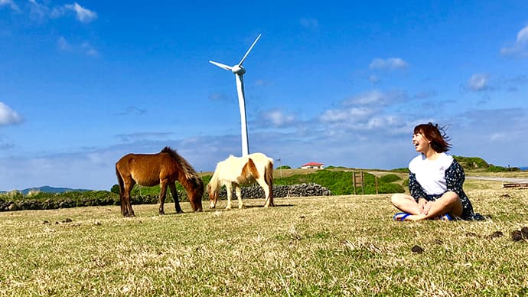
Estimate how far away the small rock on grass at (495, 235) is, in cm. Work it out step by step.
Endpoints: (486, 237), (503, 233)
Actual size ≈ 21.1 cm
Size in pixels = √((503 − 486)² + (237 − 233)²) = 17 px
Focal length ≈ 440 px
Distance = focal length × actual size ÷ size in pixels = 440 × 21.1 ÷ 17 = 546.1 cm
